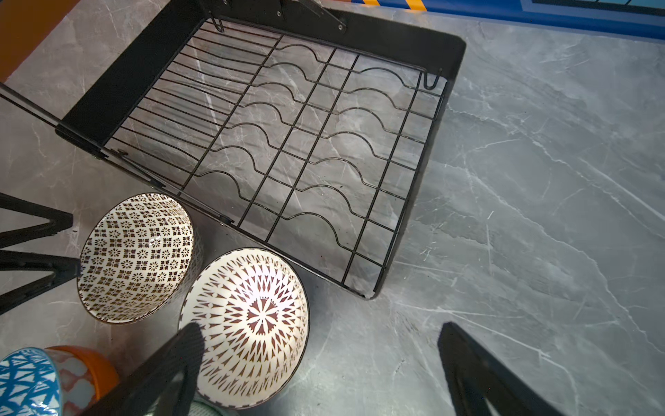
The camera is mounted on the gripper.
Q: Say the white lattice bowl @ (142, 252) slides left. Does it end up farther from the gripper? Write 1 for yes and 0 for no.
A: 1
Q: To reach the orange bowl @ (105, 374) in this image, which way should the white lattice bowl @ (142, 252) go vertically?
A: down
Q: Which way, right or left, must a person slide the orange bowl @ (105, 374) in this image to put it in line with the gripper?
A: right
